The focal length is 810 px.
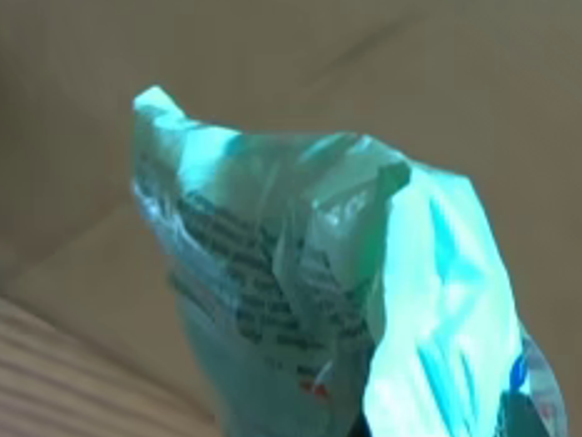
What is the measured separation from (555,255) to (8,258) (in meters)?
0.22

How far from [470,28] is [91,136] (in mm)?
139

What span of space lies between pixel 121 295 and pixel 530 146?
0.608ft

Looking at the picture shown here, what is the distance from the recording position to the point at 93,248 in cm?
34.6

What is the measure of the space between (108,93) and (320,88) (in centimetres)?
7.2

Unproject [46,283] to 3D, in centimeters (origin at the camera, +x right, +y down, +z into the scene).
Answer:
(-9.8, 2.6, 36.1)

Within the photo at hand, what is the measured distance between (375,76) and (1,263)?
0.18 meters

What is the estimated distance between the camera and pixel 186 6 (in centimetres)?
25.9

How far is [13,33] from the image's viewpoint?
10.77 inches

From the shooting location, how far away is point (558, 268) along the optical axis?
331mm

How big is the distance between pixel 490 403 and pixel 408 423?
11 millimetres

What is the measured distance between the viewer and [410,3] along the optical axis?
9.77 inches

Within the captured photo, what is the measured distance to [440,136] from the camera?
11.26 inches

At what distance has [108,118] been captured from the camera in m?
0.30

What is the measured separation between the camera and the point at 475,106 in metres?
0.28

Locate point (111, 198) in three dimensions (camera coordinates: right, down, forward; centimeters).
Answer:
(-6.5, -0.8, 32.3)

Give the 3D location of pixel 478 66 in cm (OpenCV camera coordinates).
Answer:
(6.3, -5.1, 26.3)

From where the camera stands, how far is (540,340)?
0.37 metres
